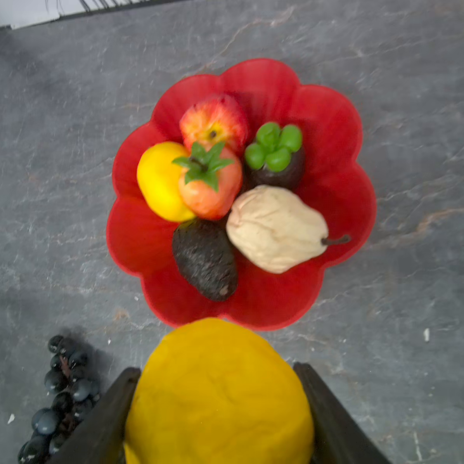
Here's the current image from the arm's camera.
- Edge to edge, how wide is the avocado seen at [201, 248]? Reply in plain English.
- Just about 5.0 centimeters.
- For my lab report, what is the width of the cream wrinkled fruit? Reply in plain English.
- Maybe 7.8 centimeters.
- how long is the thing, the avocado seen at [201, 248]
Reply in plain English.
- It measures roughly 7.3 centimeters.
